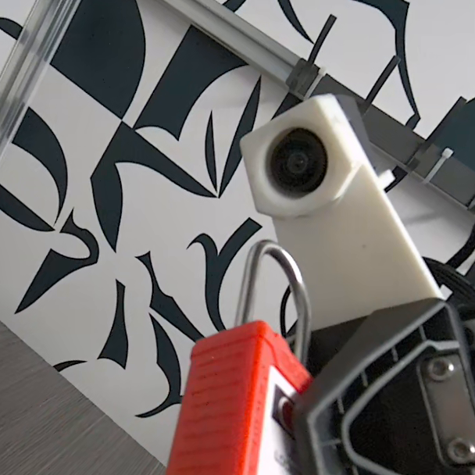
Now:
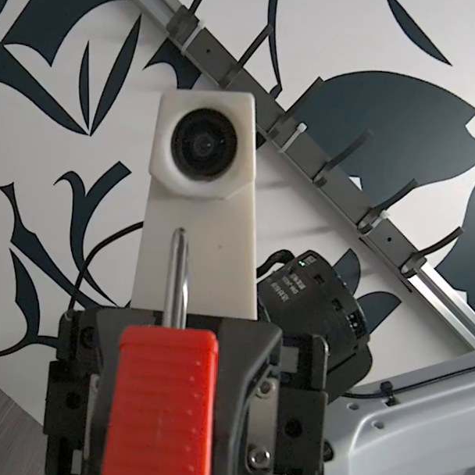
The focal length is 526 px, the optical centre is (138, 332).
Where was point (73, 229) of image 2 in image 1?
[207, 289]
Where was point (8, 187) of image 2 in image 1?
[145, 256]
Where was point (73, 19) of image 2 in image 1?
[195, 94]
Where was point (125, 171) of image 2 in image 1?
[255, 226]
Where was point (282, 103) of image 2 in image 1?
[421, 132]
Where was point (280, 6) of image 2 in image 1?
[409, 36]
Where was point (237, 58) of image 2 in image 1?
[364, 96]
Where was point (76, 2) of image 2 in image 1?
[198, 79]
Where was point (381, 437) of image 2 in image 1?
moved
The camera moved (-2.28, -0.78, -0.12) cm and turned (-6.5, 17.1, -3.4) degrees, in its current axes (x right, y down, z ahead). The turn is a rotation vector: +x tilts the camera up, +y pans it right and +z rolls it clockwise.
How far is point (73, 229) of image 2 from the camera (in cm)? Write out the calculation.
In image 1: (207, 289)
Lens distortion: small, but non-square pixels can throw off triangulation
Depth ≈ 67.1 cm
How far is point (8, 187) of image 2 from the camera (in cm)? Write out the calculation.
In image 1: (145, 256)
Lens distortion: small, but non-square pixels can throw off triangulation
Depth ≈ 66.4 cm
